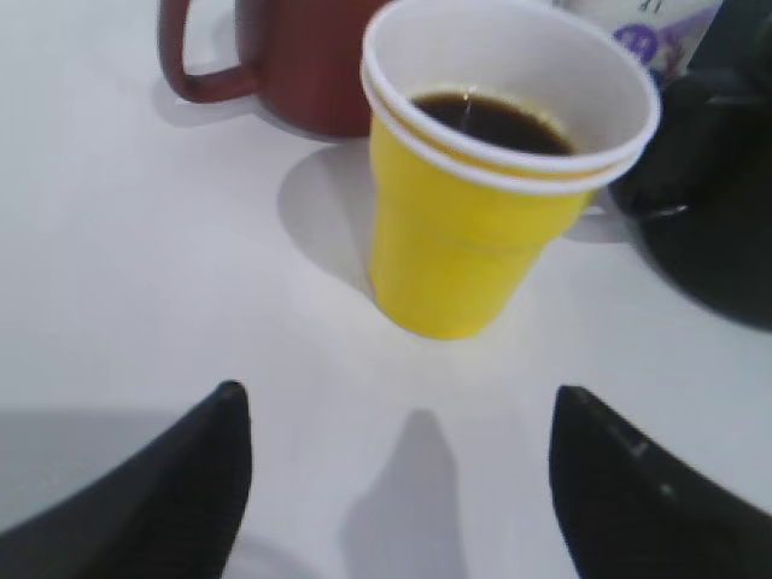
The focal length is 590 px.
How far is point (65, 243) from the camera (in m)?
0.194
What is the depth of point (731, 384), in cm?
19.4
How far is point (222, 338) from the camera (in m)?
0.179
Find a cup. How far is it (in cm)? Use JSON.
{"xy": [458, 253], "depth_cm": 15.4}
